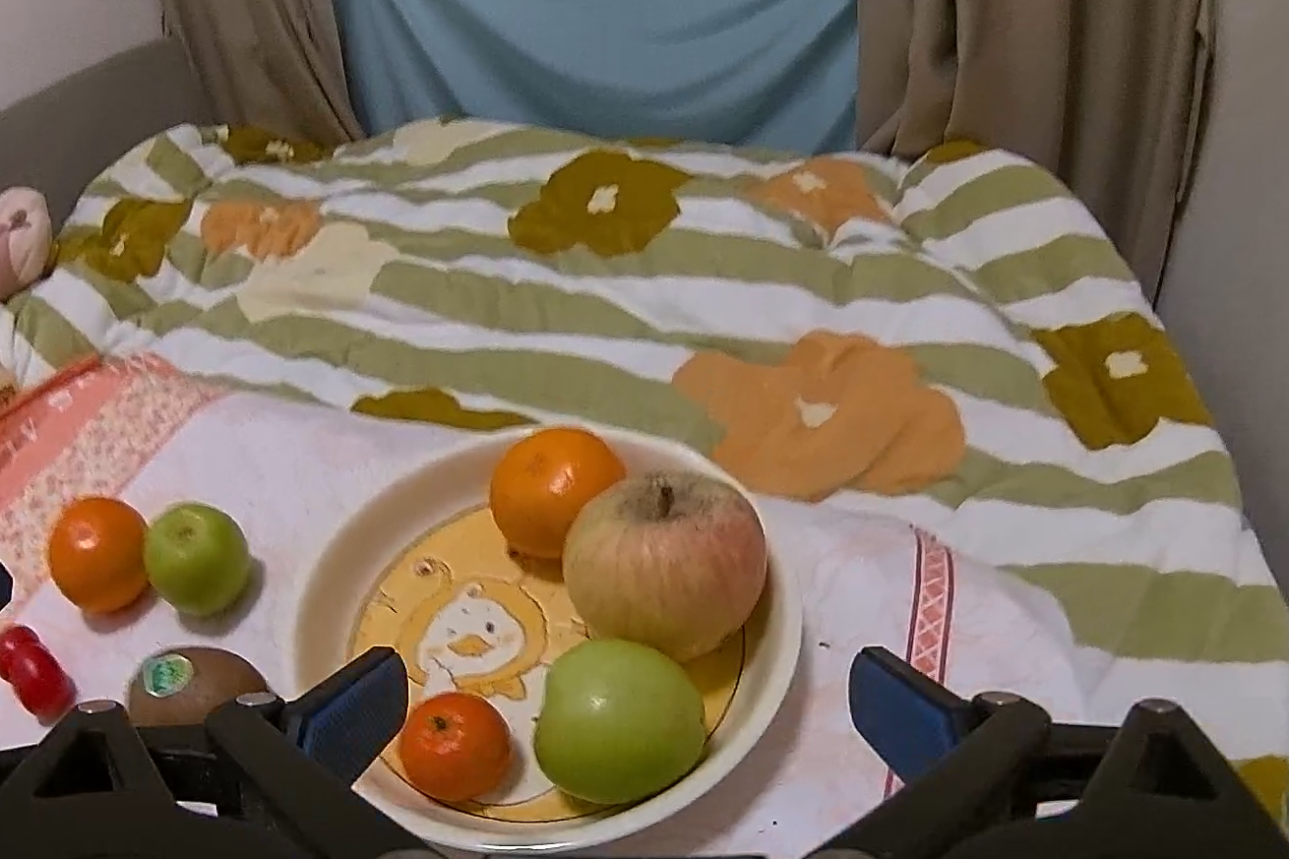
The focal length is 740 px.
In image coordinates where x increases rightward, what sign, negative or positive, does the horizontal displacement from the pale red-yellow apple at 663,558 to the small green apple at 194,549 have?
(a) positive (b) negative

(b)

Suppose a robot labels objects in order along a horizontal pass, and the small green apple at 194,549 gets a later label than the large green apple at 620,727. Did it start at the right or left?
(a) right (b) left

(a)

